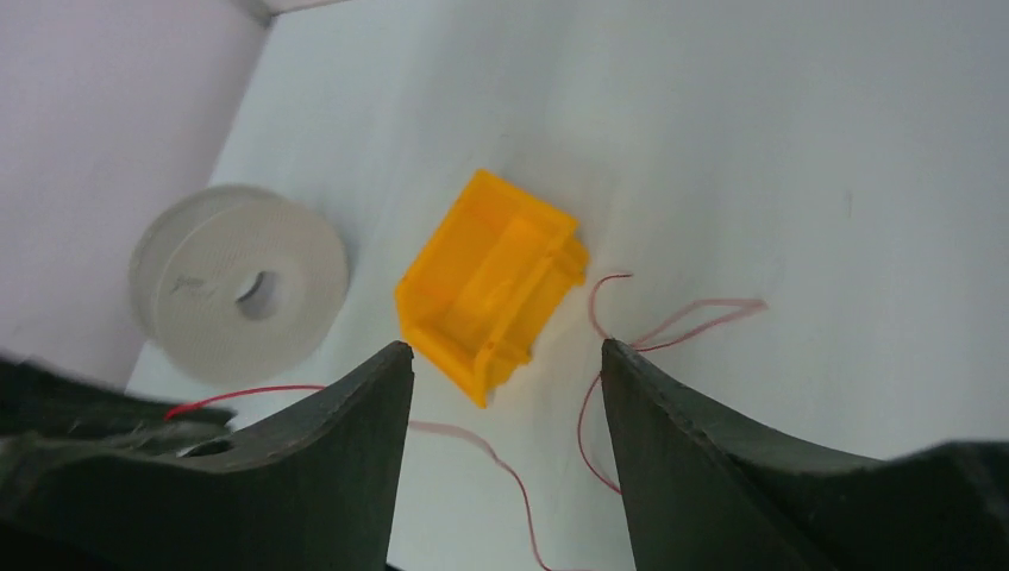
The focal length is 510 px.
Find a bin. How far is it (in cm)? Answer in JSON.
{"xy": [494, 280], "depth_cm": 51.9}
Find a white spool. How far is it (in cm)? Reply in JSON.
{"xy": [238, 297], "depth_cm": 51.2}
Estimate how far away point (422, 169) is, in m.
0.611
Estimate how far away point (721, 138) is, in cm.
46.3
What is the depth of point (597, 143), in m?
0.518
